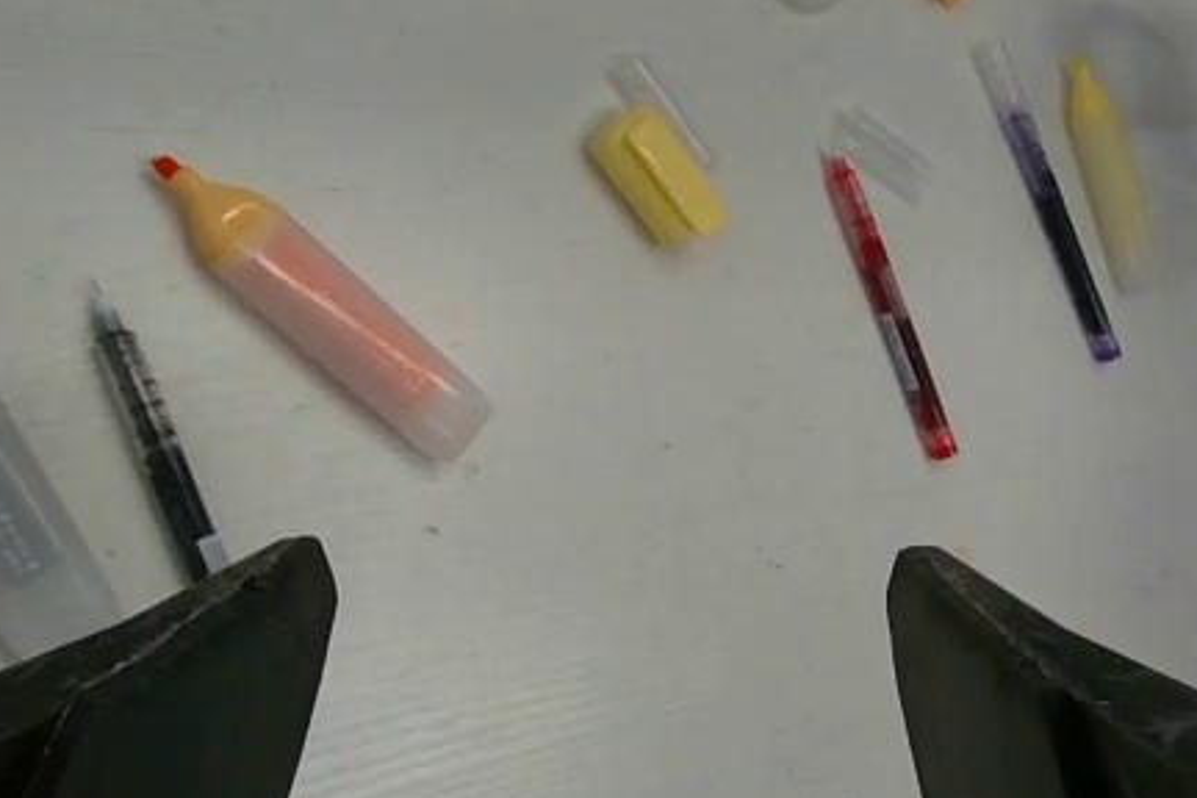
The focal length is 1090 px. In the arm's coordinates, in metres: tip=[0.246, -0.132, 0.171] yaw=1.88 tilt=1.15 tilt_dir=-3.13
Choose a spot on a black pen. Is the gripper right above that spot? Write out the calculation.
Black pen: at (156, 436)
Spot straight below the gripper: (299, 598)
Gap right in the image ≈ -0.038 m
Gap up in the image ≈ 0.037 m
Image right, in the arm's axes = (cos(yaw), sin(yaw)) = (cos(1.88), sin(1.88)) = (-0.304, 0.953)
Image up, in the arm's axes = (-sin(yaw), cos(yaw)) = (-0.953, -0.304)
Move = gap right × image right + gap up × image up = -0.038 × (-0.304, 0.953) + 0.037 × (-0.953, -0.304) = (-0.024, -0.047) m
New position = tip + move = (0.246, -0.132) + (-0.024, -0.047) = (0.222, -0.179) m
Length of the move = √((-0.024)² + (-0.047)²) = 0.053 m
Lined up (within 0.02 m)? 0.053 ≥ 0.02, so no
